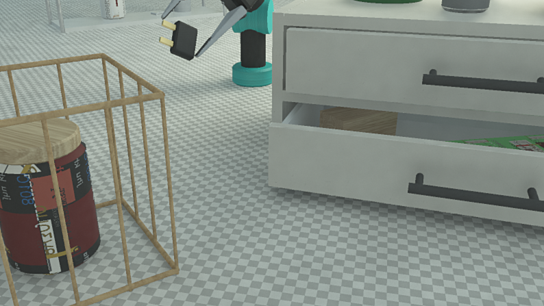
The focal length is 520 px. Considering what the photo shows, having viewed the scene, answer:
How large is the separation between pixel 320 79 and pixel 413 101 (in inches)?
4.29

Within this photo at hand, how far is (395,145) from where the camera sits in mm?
541

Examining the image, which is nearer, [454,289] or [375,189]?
[454,289]

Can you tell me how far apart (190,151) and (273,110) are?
0.15 metres

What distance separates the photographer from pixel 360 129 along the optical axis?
683 millimetres

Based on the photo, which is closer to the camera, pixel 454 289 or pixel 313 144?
pixel 454 289

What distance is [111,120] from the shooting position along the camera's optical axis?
0.56 meters

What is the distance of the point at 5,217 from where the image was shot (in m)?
0.45

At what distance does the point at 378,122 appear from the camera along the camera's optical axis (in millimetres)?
697

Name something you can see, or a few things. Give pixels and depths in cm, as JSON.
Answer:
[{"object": "jar", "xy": [35, 196], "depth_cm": 43.5}, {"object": "plug", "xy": [181, 39], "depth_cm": 62.8}]

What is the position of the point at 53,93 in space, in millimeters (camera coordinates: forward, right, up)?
(978, -418, 114)

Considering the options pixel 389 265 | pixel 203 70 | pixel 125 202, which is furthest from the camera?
pixel 203 70

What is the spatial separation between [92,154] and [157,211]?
19.8 cm

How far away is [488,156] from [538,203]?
0.206ft

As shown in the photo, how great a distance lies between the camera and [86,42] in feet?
4.58

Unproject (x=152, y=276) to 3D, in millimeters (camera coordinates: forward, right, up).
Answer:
(464, -108, -112)

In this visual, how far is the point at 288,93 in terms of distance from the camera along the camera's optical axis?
2.103ft

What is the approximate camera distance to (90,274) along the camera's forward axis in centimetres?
47.6
